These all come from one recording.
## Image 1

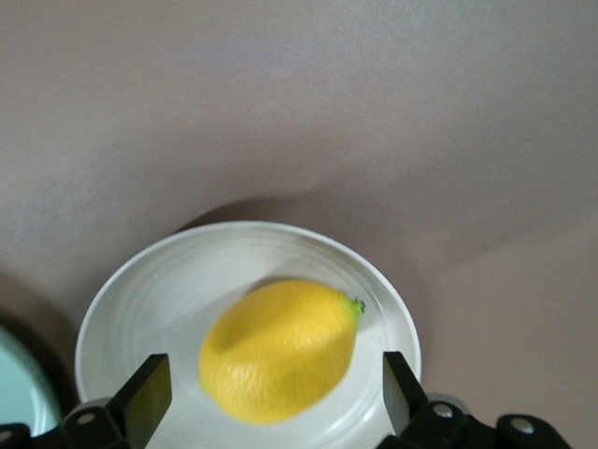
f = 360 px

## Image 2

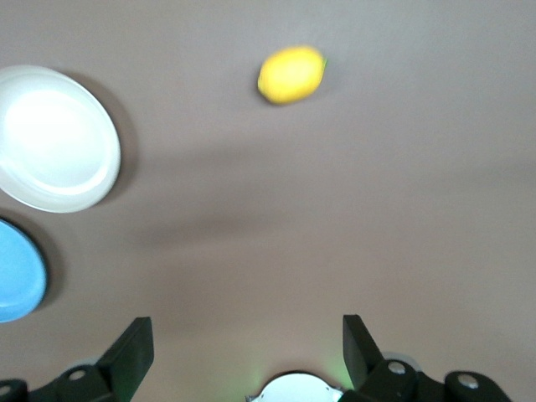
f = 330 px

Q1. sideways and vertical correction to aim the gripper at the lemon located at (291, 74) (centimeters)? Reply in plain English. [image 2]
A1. 3.9 centimetres to the right and 18.6 centimetres up to line up with the lemon located at (291, 74).

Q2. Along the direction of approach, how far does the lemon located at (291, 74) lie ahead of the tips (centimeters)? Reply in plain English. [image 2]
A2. Roughly 24.9 centimetres ahead of the tips.

